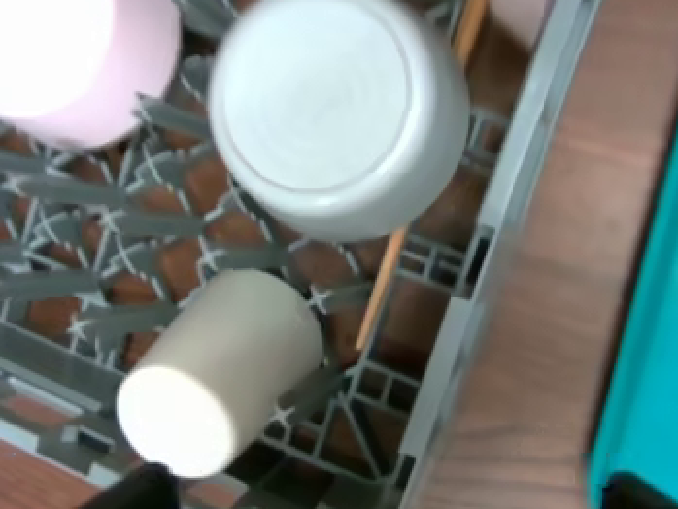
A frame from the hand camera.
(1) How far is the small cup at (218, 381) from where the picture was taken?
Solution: 10.3 inches
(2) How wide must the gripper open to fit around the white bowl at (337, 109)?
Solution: 4.4 inches
